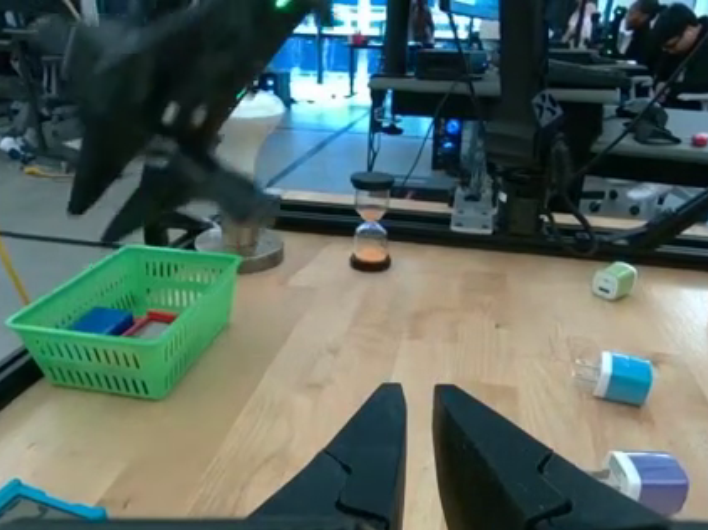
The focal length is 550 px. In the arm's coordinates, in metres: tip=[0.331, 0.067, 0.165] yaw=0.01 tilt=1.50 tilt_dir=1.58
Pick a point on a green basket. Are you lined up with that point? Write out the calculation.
Green basket: at (146, 279)
Going straight down, the gripper lands: below the image
Gap right in the image: about -0.203 m
Gap up in the image: about 0.353 m
Image right, in the arm's axes = (cos(yaw), sin(yaw)) = (cos(0.01), sin(0.01)) = (1.000, 0.010)
Image up, in the arm's axes = (-sin(yaw), cos(yaw)) = (-0.010, 1.000)
Move = gap right * image right + gap up * image up = -0.203 * (1.000, 0.010) + 0.353 * (-0.010, 1.000) = (-0.207, 0.351) m
Target = tip + move = (0.331, 0.067) + (-0.207, 0.351) = (0.124, 0.418) m
Distance to move = sqrt((-0.207)^2 + 0.351^2) = 0.407 m
Lined up (within 0.02 m)? 0.407 >= 0.02, so no
